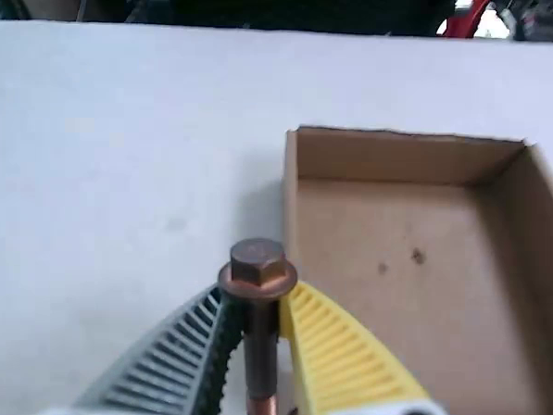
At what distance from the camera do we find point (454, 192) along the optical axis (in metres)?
0.292

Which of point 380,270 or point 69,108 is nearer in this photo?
point 380,270

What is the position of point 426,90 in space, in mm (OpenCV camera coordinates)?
(129, -101, 362)

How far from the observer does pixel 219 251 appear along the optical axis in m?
0.247

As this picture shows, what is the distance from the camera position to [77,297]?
0.725ft

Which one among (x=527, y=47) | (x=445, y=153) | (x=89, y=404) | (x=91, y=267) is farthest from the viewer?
(x=527, y=47)

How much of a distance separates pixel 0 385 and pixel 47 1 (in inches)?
40.40

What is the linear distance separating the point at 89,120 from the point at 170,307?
6.26 inches

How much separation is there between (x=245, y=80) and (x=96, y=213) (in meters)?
0.165

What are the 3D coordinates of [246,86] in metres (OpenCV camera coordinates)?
(-0.024, -0.099, 0.341)

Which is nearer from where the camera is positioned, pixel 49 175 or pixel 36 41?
pixel 49 175

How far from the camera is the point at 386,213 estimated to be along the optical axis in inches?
10.76

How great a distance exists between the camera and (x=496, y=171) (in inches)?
11.39

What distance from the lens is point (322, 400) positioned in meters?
0.084

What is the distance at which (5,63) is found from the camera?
12.96 inches

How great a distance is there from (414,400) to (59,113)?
305 millimetres

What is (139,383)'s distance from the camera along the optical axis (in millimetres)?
86
